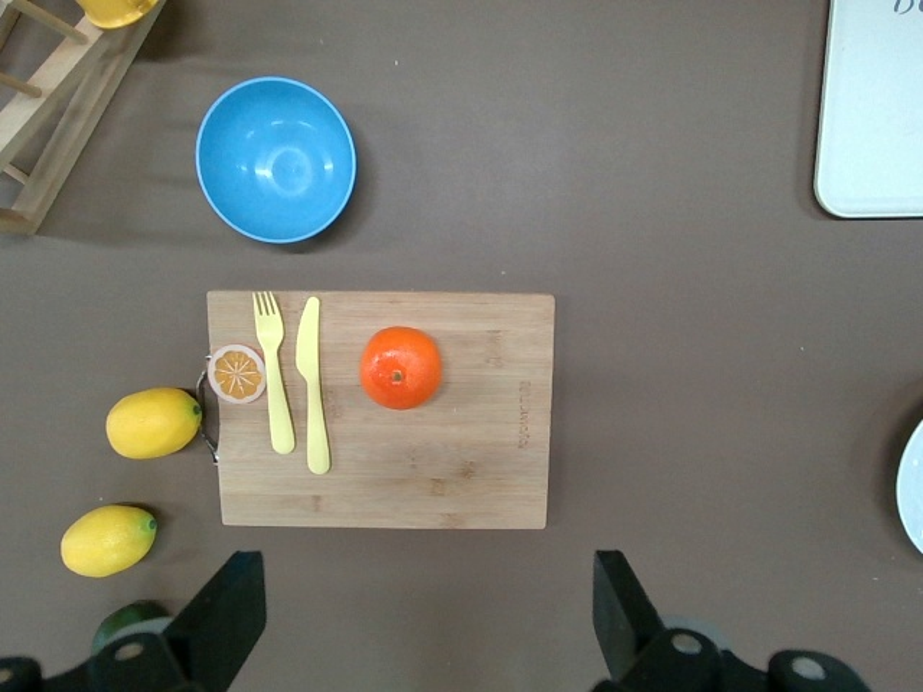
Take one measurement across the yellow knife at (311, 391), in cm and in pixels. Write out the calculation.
Physical span ≈ 16.6 cm
Edges: (305, 303), (317, 473)
Span in pixels = sqrt((317 - 305)^2 + (473 - 303)^2) = 170 px
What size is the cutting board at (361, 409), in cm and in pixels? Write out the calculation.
Physical span ≈ 32.1 cm
Edges: (220, 407), (550, 412)
Span in pixels = sqrt((550 - 220)^2 + (412 - 407)^2) = 330 px
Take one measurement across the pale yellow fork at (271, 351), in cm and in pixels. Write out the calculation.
Physical span ≈ 15.7 cm
Edges: (265, 291), (283, 453)
Span in pixels = sqrt((283 - 265)^2 + (453 - 291)^2) = 163 px
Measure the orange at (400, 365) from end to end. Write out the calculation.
Physical span ≈ 7.3 cm
Edges: (400, 326), (400, 408)
Span in pixels = 408 - 326 = 82 px
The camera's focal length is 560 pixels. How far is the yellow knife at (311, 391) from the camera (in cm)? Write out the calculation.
Distance from the camera = focal length * physical span / span in pixels = 560 * 16.6 / 170 = 54.7 cm
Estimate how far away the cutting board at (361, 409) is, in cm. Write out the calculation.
Distance from the camera = focal length * physical span / span in pixels = 560 * 32.1 / 330 = 54.5 cm
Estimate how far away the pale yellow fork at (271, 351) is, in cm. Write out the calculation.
Distance from the camera = focal length * physical span / span in pixels = 560 * 15.7 / 163 = 53.9 cm
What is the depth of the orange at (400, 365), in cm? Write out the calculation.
Distance from the camera = focal length * physical span / span in pixels = 560 * 7.3 / 82 = 49.9 cm
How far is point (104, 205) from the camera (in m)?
0.522
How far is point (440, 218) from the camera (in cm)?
52.8
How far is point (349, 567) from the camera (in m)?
0.583
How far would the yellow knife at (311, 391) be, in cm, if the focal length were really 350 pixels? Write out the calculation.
Distance from the camera = focal length * physical span / span in pixels = 350 * 16.6 / 170 = 34.2 cm
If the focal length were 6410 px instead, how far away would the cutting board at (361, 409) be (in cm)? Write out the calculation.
Distance from the camera = focal length * physical span / span in pixels = 6410 * 32.1 / 330 = 623.5 cm
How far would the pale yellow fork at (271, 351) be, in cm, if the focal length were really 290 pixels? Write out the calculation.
Distance from the camera = focal length * physical span / span in pixels = 290 * 15.7 / 163 = 27.9 cm
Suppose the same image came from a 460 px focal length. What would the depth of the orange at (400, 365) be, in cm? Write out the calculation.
Distance from the camera = focal length * physical span / span in pixels = 460 * 7.3 / 82 = 41.0 cm
